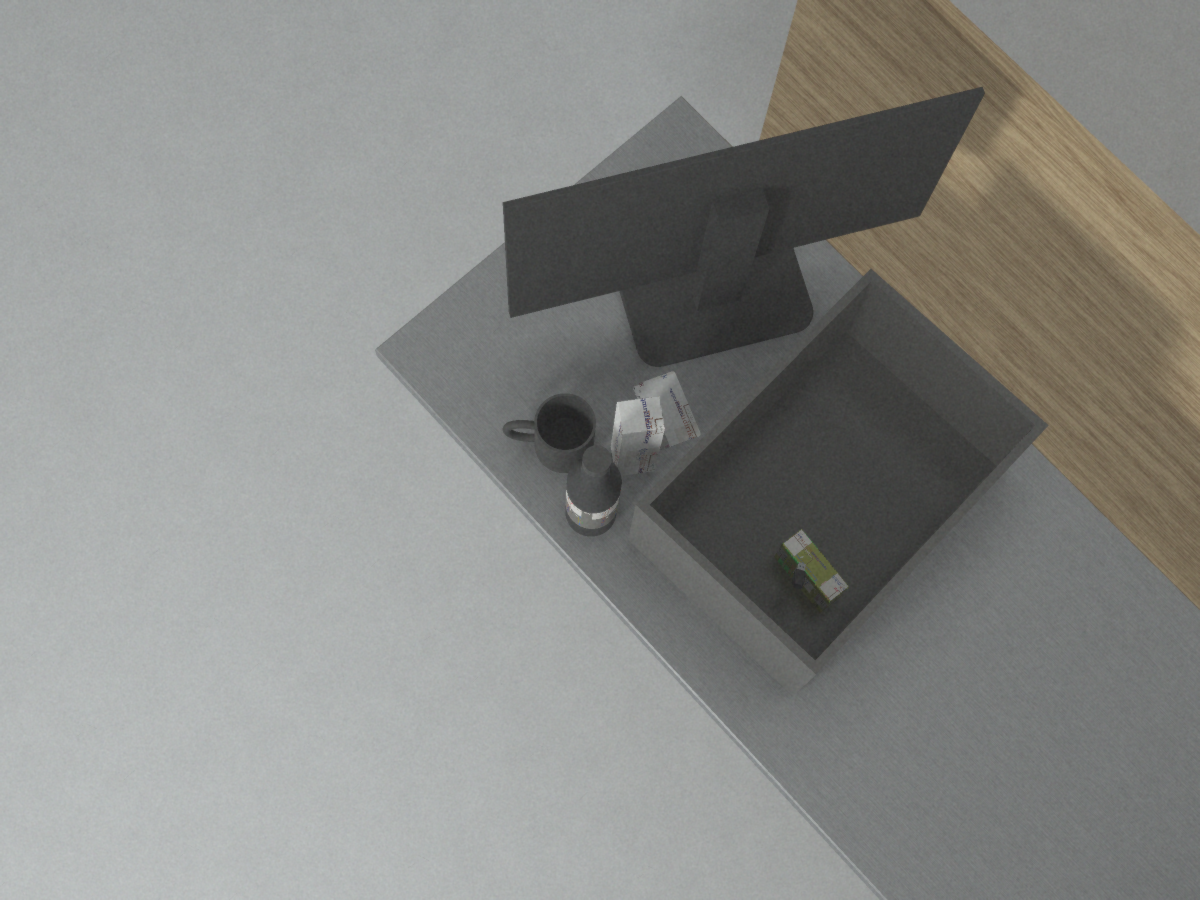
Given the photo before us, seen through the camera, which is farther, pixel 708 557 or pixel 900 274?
pixel 900 274

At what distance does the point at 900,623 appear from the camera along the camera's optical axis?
77.13 inches

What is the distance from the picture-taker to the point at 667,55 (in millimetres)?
2830

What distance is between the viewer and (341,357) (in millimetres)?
2668

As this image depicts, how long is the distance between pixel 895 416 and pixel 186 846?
1213 mm

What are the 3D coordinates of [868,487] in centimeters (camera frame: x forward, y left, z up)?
(199.9, -31.6, -4.4)

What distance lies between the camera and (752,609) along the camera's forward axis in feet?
5.857

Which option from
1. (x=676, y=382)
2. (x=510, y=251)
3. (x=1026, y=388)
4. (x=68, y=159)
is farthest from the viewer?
(x=68, y=159)

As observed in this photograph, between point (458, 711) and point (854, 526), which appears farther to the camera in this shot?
point (458, 711)

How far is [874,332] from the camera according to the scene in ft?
6.526

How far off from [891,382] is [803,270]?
17.5 centimetres

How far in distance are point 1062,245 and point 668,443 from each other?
56.3 centimetres

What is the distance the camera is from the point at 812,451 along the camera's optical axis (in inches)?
79.07

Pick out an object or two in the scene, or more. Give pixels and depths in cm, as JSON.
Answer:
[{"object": "card", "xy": [672, 408], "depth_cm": 201.9}, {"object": "monitor", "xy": [725, 220], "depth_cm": 178.6}]

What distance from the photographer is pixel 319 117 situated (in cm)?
277.9

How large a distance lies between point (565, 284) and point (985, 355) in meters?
0.848

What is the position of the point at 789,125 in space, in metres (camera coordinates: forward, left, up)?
(2.489, -0.278, 0.475)

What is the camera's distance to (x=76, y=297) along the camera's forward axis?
105.56 inches
